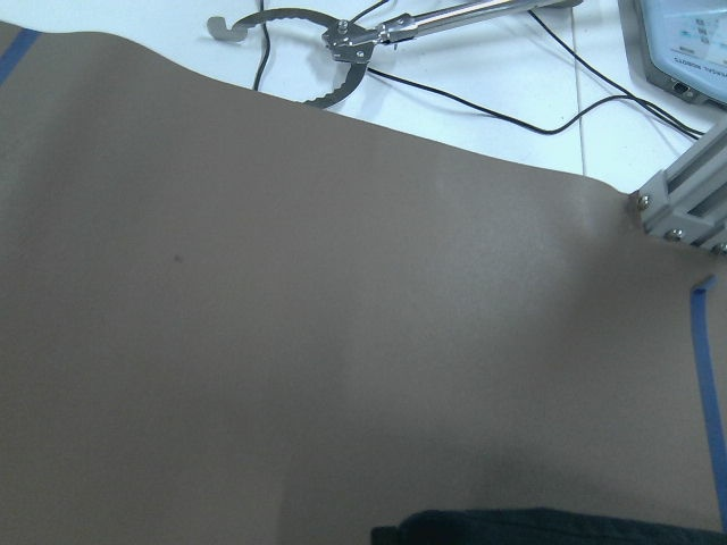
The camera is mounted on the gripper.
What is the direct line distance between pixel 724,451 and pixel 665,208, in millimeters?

Around 133 mm

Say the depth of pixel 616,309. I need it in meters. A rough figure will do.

Around 0.29 m

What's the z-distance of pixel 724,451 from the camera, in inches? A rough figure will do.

Around 10 in

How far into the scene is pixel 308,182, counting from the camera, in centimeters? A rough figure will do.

Around 28 cm

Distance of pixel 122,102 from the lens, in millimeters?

Around 280 mm

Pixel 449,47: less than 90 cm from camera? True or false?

True

